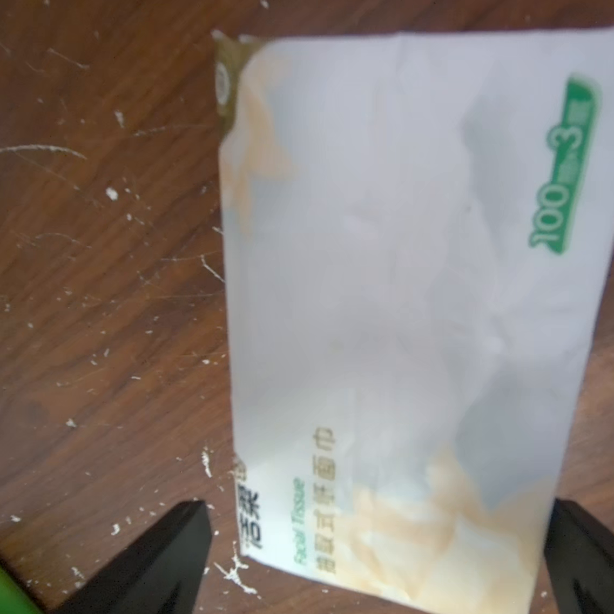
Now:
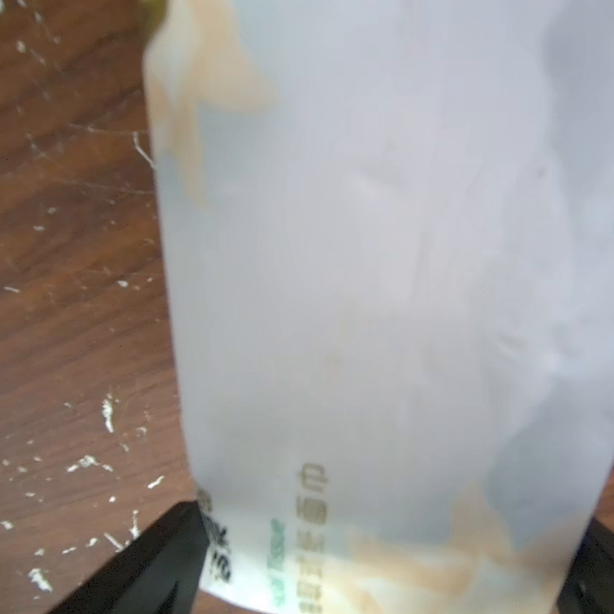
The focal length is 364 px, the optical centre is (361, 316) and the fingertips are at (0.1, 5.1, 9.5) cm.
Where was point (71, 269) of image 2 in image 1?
[171, 357]
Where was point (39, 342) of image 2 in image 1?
[156, 413]
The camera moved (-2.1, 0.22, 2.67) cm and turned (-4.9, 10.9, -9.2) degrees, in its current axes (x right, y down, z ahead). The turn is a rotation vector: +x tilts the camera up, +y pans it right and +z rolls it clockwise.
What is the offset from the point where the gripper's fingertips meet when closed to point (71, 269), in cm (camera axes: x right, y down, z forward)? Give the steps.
Same point in image 1: (171, 357)
Lens distortion: small, but non-square pixels can throw off triangulation
Depth by eye ≈ 12.3 cm
Right of the camera = (x − centre x) × depth / focal length = (71 − 361) × 12.3 / 364 = -9.8 cm
Down from the camera = (y − centre y) × depth / focal length = (269 − 316) × 12.3 / 364 = -1.6 cm
From the fingertips = (right, down, depth) − fingertips = (-9.8, -1.6, 12.3) − (0.1, 5.1, 9.5) = (-9.9, -6.7, 2.8) cm
Would closing now pinch that exact spot? no
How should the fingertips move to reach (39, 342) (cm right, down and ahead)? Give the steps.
Same point in image 1: (156, 413)
Lens distortion: small
Without the rotation = (156, 413) rotated by (4.9, -10.9, 9.2) degrees = (44, 348)
Shift in y = 348 − 342 = 6 px, too small to triangulate
Depth by eye ≈ 13.2 cm
Right of the camera = (x − centre x) × depth / focal length = (39 − 361) × 13.2 / 364 = -11.7 cm
Down from the camera = (y − centre y) × depth / focal length = (342 − 316) × 13.2 / 364 = 0.9 cm
From the fingertips = (right, down, depth) − fingertips = (-11.7, 0.9, 13.2) − (0.1, 5.1, 9.5) = (-11.8, -4.2, 3.7) cm
Would closing now pinch that exact spot? no
